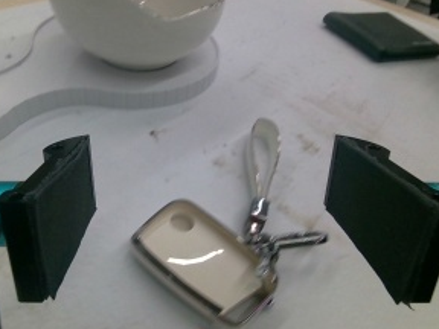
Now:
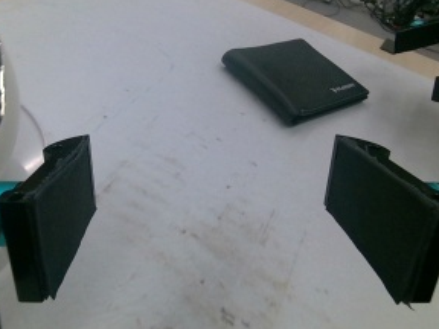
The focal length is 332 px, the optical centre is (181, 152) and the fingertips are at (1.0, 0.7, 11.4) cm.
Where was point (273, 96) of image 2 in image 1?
[365, 41]
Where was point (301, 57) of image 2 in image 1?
[387, 22]
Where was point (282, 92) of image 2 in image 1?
[373, 37]
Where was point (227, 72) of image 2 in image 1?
[327, 29]
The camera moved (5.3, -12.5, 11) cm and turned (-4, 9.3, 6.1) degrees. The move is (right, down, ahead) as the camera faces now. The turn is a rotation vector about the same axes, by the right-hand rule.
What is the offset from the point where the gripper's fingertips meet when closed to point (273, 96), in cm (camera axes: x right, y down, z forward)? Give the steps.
Same point in image 1: (365, 41)
Lens distortion: small
Corrected for the turn = (365, 41) rotated by (4, -9.3, -6.1) degrees = (291, 8)
Disparity in y = 8 - 96 = -88 px
Pixels from centre = 8 - 152 = -144 px
Depth = (focal length * move down - pixels from centre * move ahead) / disparity = (332 * (-12.5) - (-144) * 11) / (-88) = (-4150 - (-1584)) / (-88) = -2566 / (-88) = 29.2 cm
Right of the camera = (x - centre x) * depth / focal length = (273 - 181) * 29.2 / 332 = 8.1 cm
Down from the camera = (y - centre y) * depth / focal length = (96 - 152) * 29.2 / 332 = -4.9 cm
From the fingertips = (right, down, depth) - fingertips = (8.1, -4.9, 29.2) - (1.0, 0.7, 11.4) = (7.1, -5.6, 17.8) cm
Would closing now pinch that exact spot? no
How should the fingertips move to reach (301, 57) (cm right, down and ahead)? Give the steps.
Same point in image 1: (387, 22)
Lens distortion: small
Corrected for the turn = (387, 22) rotated by (4, -9.3, -6.1) degrees = (309, -12)
Disparity in y = -12 - 57 = -69 px
Pixels from centre = -12 - 152 = -164 px
Depth = (focal length * move down - pixels from centre * move ahead) / disparity = (332 * (-12.5) - (-164) * 11) / (-69) = (-4150 - (-1804)) / (-69) = -2346 / (-69) = 34.0 cm
Right of the camera = (x - centre x) * depth / focal length = (301 - 181) * 34.0 / 332 = 12.3 cm
Down from the camera = (y - centre y) * depth / focal length = (57 - 152) * 34.0 / 332 = -9.7 cm
From the fingertips = (right, down, depth) - fingertips = (12.3, -9.7, 34.0) - (1.0, 0.7, 11.4) = (11.3, -10.4, 22.6) cm
Would closing now pinch that exact spot? no
